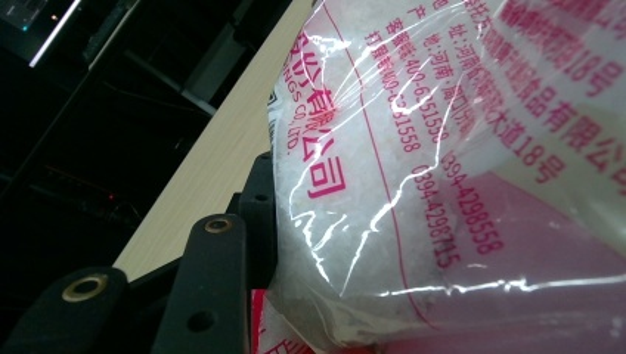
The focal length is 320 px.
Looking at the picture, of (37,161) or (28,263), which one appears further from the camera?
(28,263)

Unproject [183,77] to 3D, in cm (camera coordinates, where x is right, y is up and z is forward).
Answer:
(-62.6, 48.5, 154.9)

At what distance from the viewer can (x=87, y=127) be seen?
4.772 feet

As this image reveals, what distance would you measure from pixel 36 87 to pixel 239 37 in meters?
0.909

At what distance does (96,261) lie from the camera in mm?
1250

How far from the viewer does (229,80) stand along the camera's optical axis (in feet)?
5.442

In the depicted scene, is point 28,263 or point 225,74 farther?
point 225,74

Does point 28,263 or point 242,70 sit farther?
point 242,70

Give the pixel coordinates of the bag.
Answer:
(443, 170)

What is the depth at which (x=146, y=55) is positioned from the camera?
4.656 ft

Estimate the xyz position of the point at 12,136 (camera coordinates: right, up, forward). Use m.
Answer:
(-1.289, 0.176, 1.366)

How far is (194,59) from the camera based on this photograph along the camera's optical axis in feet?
5.133

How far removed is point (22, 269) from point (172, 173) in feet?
2.404

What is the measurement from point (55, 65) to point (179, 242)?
1442 mm

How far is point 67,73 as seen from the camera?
1351 millimetres

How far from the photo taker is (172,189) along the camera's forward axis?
1.435ft

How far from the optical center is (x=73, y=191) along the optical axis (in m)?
1.513

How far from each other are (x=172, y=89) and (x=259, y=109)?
131.7 centimetres
